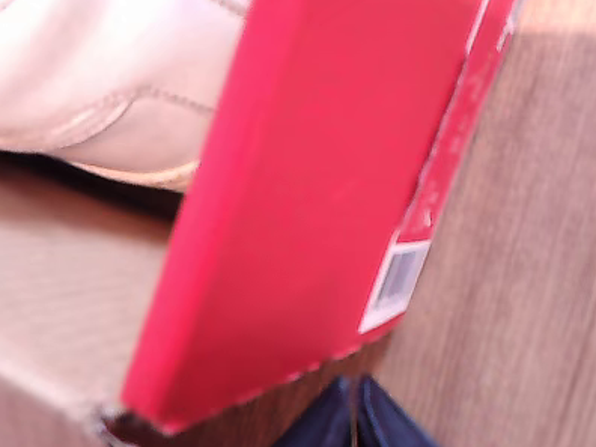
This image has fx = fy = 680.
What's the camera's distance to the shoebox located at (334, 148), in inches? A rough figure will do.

4 in.

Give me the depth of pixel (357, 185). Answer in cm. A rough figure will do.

10 cm.

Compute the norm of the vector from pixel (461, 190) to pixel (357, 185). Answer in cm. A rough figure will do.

8 cm.

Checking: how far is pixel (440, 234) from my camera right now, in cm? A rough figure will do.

18 cm.

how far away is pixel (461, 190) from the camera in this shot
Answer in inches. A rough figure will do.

7 in.

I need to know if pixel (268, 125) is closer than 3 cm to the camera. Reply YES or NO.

NO.

